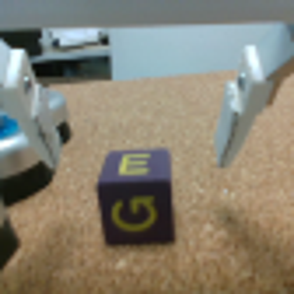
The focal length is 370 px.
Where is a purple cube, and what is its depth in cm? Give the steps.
Position in the image: (138, 194)
Edge pixels: (99, 198), (169, 195)
Size in pixels = sqrt((169 - 99)**2 + (198 - 195)**2) = 70 px
True size ~ 3.2 cm
Depth = focal length * true size / size in pixels = 370 * 3.2 / 70 = 16.9 cm
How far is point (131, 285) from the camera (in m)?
0.157
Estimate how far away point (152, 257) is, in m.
0.172
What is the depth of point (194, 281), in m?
0.156
